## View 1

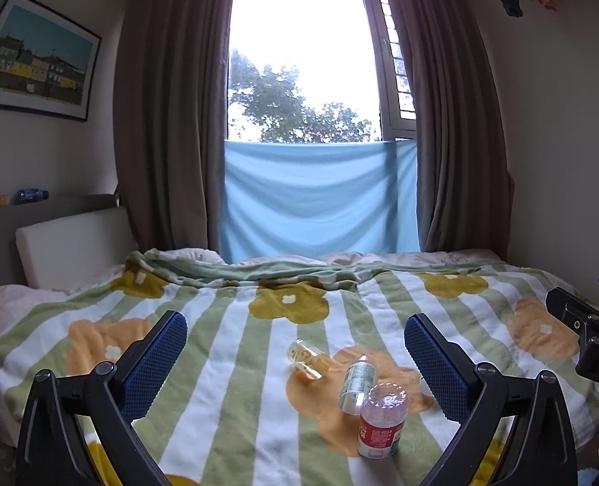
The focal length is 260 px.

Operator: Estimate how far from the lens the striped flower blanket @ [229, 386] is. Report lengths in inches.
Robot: 17
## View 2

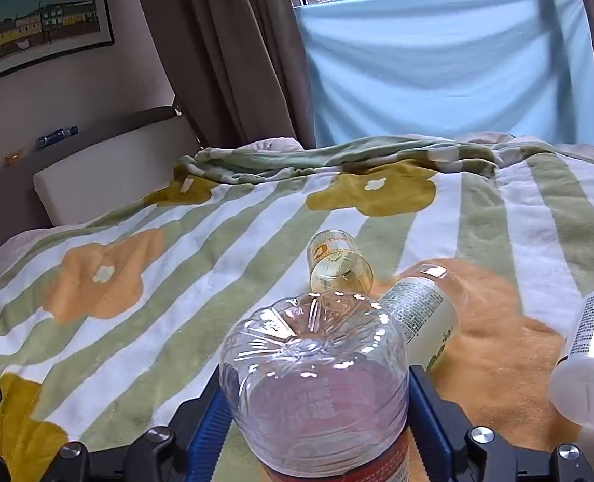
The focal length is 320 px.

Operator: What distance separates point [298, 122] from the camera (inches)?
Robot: 46
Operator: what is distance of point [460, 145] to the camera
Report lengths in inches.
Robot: 22
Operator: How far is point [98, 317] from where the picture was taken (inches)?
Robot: 15
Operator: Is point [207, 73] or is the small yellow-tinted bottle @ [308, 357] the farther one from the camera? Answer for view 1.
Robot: point [207, 73]
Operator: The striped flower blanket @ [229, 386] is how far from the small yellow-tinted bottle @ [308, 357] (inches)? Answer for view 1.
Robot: 7
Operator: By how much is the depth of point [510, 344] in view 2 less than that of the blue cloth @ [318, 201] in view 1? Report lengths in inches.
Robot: 46
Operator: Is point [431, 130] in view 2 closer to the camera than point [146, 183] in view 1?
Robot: Yes
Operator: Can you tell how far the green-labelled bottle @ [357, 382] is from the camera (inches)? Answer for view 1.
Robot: 16
